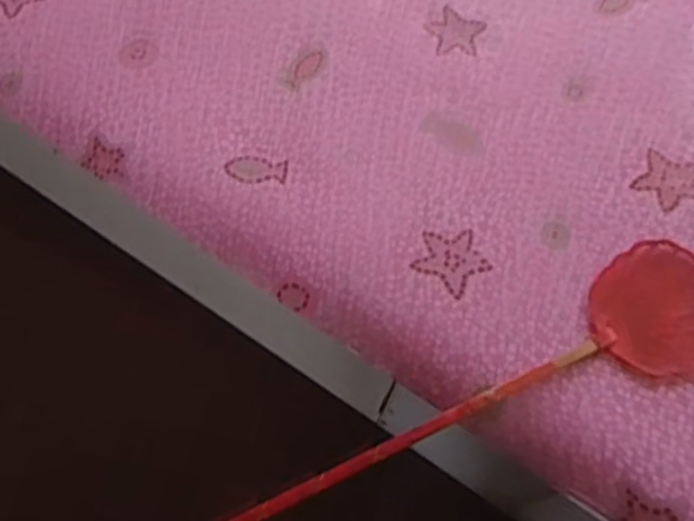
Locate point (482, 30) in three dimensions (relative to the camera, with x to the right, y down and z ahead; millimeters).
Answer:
(175, -299, 945)

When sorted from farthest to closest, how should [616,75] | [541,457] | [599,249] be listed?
[616,75] > [599,249] > [541,457]

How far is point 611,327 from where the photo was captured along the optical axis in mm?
789

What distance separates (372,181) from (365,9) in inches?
10.44

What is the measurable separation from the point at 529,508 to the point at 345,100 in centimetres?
73.9

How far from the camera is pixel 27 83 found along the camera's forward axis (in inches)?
33.51

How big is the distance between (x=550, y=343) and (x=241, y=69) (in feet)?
1.58

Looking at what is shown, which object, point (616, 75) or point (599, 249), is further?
point (616, 75)

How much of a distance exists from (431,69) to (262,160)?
0.25 m

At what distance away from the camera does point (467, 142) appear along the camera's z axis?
87.1cm

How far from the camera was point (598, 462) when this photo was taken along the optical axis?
0.74m

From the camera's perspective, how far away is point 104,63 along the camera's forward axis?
87.5cm

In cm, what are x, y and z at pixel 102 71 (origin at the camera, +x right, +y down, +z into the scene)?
(-30.7, -23.7, 86.9)

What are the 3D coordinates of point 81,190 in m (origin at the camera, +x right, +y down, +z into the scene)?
(-0.603, -0.156, 1.584)

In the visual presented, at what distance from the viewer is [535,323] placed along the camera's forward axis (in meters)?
0.79

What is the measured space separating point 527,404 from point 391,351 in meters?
0.14

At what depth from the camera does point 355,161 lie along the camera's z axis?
0.85m

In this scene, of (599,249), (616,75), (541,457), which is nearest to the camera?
(541,457)

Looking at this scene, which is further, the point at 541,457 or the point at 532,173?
the point at 532,173

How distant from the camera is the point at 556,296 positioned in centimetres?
80.1

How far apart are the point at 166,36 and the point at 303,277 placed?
37.5cm

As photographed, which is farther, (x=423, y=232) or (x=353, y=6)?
(x=353, y=6)

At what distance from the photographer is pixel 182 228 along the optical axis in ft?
2.64
